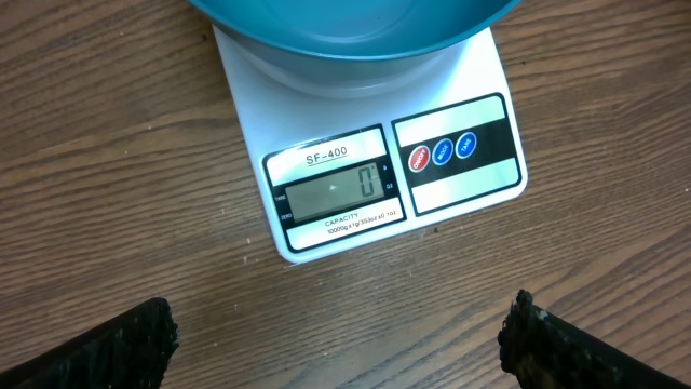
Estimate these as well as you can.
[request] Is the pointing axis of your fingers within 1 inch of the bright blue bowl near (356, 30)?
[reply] no
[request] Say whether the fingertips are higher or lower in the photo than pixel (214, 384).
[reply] higher
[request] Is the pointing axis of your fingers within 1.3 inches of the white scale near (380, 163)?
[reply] yes
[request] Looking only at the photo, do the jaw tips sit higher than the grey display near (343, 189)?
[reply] no
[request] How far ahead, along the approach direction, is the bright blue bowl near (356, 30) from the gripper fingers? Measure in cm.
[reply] approximately 14.2 centimeters
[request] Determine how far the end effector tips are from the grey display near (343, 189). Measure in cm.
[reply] approximately 10.6 centimeters
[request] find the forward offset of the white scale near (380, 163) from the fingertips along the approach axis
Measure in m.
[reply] approximately 0.113 meters
